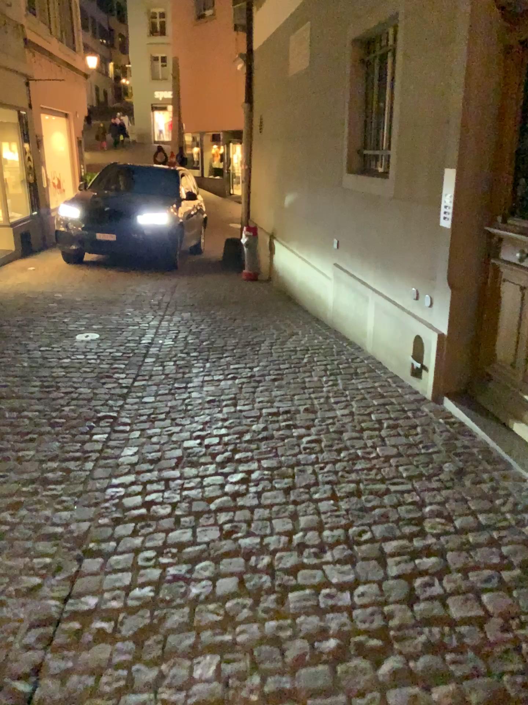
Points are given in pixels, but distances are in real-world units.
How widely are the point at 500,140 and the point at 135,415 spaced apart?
8.17 ft

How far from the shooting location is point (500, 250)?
9.77 ft

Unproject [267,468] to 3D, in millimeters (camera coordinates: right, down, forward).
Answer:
(18, 582, 2740)

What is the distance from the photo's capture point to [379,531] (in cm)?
219

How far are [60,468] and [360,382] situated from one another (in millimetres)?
1915

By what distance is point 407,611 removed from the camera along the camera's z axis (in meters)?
1.78

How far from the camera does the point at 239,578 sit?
1991 millimetres

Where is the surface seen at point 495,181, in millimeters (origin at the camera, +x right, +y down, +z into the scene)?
(1183, -829, 2955)

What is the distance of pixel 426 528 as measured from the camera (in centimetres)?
219

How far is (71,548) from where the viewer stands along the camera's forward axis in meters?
2.23

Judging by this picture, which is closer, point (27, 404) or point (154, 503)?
point (154, 503)

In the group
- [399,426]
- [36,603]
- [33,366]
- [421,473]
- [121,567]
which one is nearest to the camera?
[36,603]

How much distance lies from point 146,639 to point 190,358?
9.40 ft

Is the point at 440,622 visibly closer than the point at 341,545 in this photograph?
Yes

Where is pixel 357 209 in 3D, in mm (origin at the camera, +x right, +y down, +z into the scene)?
(755, -1080, 4629)

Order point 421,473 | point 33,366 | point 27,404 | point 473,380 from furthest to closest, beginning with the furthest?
point 33,366, point 27,404, point 473,380, point 421,473

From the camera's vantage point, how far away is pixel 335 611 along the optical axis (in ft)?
5.93

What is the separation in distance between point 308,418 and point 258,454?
0.49m

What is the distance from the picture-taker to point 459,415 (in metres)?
3.14

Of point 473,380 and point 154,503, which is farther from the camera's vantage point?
point 473,380

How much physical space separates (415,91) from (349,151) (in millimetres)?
1467

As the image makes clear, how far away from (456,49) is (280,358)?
2350 mm

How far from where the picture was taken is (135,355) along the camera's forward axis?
4.60 metres
